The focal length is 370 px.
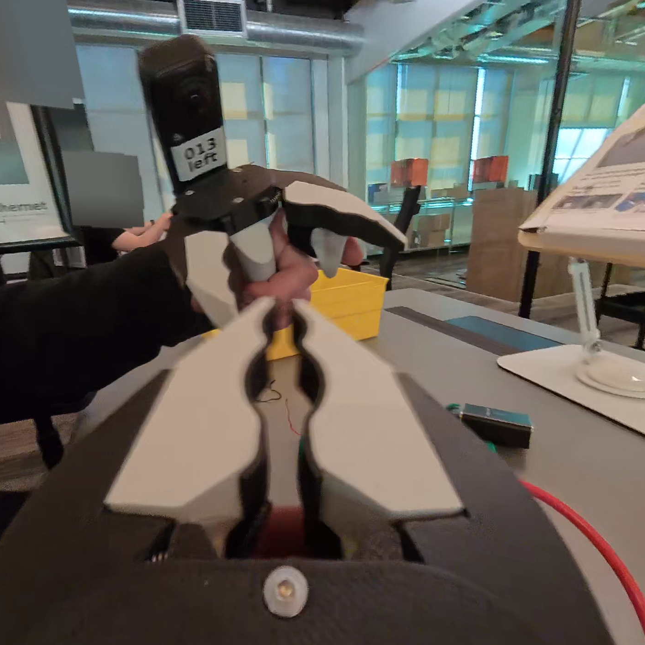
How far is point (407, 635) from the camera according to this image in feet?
0.149

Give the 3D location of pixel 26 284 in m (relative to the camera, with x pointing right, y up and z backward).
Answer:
(-0.301, 0.037, -0.345)

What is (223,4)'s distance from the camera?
386.8 cm

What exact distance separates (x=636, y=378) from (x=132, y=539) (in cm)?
57.3

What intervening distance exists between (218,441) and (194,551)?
0.073ft

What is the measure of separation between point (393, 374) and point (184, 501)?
2.27 inches

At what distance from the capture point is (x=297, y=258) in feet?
0.895

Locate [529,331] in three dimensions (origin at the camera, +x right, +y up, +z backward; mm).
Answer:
(344, -19, -668)

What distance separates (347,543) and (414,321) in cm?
69.3

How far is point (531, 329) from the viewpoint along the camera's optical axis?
683 mm

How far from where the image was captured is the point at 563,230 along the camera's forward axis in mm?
473

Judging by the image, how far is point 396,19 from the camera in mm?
4129

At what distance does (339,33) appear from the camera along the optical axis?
455.6 cm

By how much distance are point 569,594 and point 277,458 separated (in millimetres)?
312

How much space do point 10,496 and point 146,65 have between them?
0.401 metres

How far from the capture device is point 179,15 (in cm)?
370.9

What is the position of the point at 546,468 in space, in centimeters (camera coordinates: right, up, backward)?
(19.0, -12.7, -33.6)

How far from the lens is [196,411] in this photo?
0.260ft
